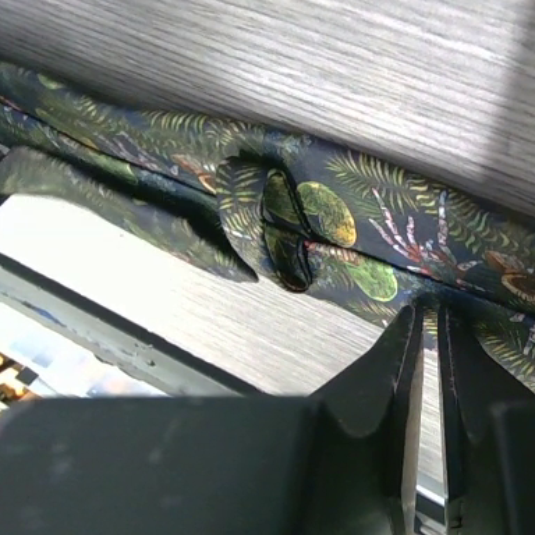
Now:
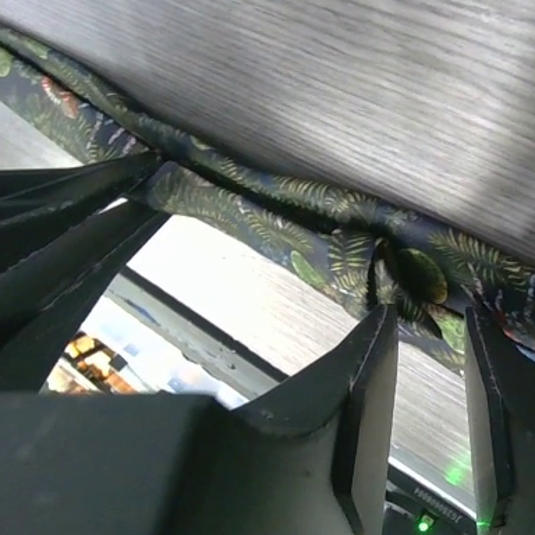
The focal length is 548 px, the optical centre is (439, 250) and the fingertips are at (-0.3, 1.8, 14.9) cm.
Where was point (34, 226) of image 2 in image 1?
out of view
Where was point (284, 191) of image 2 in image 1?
[157, 129]
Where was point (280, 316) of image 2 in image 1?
[193, 297]
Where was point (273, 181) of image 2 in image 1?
[142, 118]
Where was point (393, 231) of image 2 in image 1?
[287, 161]
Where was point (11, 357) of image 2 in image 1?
out of view
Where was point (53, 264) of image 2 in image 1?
out of view
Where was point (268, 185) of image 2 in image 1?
[136, 124]
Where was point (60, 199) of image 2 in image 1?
out of view
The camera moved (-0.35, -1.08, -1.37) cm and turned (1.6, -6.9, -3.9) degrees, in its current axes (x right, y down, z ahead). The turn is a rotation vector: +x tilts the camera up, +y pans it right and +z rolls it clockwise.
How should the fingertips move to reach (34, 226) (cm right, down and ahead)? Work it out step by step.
Match in image 1: out of view, so can't triangulate
Depth by eye ≈ 15.0 cm
Right of the camera ≈ -11.3 cm
Down from the camera ≈ -0.7 cm
From the fingertips = (right, down, depth) − fingertips = (-11.3, -0.7, 15.0) − (-0.3, 1.8, 14.9) = (-11.0, -2.5, 0.1) cm
Between the fingers? no
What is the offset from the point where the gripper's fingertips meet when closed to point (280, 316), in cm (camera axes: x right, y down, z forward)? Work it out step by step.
Match in image 1: (193, 297)
Lens distortion: small
Without the rotation = (193, 297) rotated by (-1.6, 6.9, 3.9) degrees = (265, 296)
Disparity in y = 296 − 316 = -20 px
Pixels from centre = 296 − 250 = 46 px
Depth = (focal length × move down − pixels from centre × move ahead) ÷ disparity = (548 × (-1.08) − 46 × (-1.37)) ÷ (-20) = (-591.84 − (-63.02)) ÷ (-20) = -528.82 ÷ (-20) = 26.4 cm
Right of the camera = (x − centre x) × depth ÷ focal length = (280 − 439) × 26.4 ÷ 548 = -7.7 cm
Down from the camera = (y − centre y) × depth ÷ focal length = (316 − 250) × 26.4 ÷ 548 = 3.2 cm
From the fingertips = (right, down, depth) − fingertips = (-7.7, 3.2, 26.4) − (-0.3, 1.8, 14.9) = (-7.4, 1.4, 11.5) cm
Between the fingers? no
